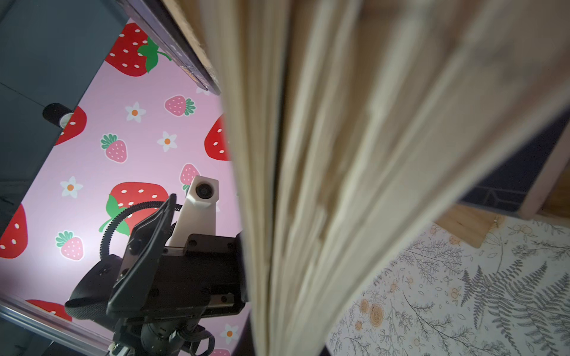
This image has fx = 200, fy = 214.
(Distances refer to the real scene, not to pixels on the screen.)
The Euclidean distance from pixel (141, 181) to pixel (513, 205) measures 0.79 meters.
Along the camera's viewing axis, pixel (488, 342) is 0.25 meters out.
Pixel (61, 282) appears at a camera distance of 0.61 meters.
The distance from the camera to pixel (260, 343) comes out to 0.06 meters.
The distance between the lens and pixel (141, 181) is 0.65 meters.
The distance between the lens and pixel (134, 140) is 0.65 meters.
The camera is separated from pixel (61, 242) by 0.62 meters.
